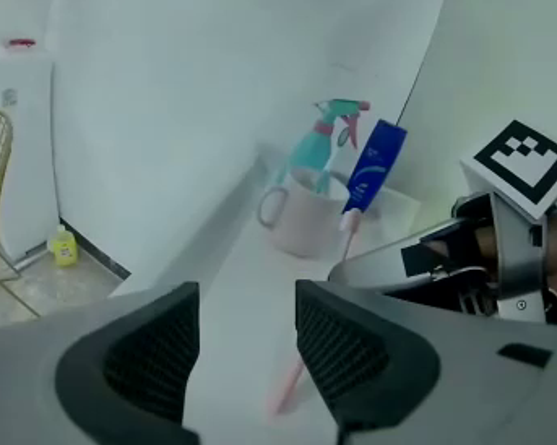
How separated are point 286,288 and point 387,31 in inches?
17.76

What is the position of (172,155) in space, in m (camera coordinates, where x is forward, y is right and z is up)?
(0.569, -0.269, 0.166)

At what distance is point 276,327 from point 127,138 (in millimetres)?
638

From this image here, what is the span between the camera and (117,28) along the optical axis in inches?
16.61

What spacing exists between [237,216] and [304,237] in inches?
3.78

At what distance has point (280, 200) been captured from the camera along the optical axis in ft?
0.939

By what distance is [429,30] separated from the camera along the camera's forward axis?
32.1cm

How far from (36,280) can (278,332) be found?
1.105 m

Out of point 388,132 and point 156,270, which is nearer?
point 156,270

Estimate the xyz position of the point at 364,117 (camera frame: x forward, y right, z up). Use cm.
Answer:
(42.9, 16.9, 19.2)

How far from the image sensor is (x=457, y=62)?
1.432ft

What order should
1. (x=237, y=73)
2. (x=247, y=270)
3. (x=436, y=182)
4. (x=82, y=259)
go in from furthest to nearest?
(x=82, y=259)
(x=436, y=182)
(x=237, y=73)
(x=247, y=270)

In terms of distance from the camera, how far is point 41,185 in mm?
724

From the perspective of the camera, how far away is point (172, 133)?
1.769 feet

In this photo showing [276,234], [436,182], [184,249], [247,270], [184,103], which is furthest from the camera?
[436,182]

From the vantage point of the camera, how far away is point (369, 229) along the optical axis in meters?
0.444

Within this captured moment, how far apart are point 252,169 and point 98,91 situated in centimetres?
56.6

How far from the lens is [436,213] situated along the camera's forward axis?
15.58 inches

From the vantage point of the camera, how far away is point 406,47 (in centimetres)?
34.8

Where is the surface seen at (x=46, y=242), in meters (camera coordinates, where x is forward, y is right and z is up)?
(0.855, -1.045, -0.155)

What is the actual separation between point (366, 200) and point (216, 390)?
1.185 feet

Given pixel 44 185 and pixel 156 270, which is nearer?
pixel 156 270

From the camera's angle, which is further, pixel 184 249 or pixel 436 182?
pixel 436 182
